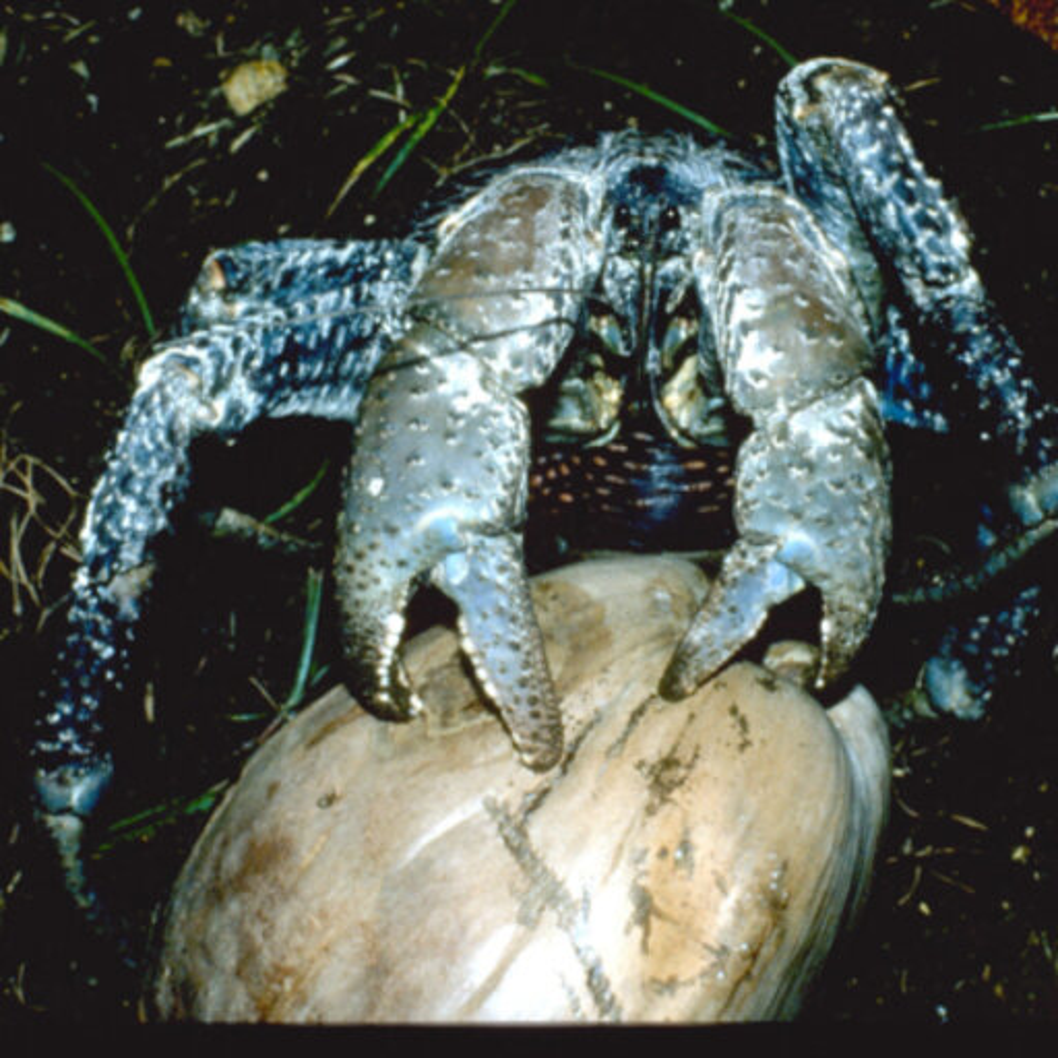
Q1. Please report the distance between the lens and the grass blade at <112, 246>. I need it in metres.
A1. 0.390 m

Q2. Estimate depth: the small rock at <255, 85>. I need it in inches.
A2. 15.9 in

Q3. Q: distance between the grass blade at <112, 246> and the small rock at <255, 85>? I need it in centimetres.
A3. 7.1 cm

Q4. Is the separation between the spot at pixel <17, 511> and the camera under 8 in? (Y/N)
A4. N

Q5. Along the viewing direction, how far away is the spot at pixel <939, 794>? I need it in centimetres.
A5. 39.0 cm

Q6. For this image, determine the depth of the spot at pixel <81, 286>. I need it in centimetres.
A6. 40.4 cm

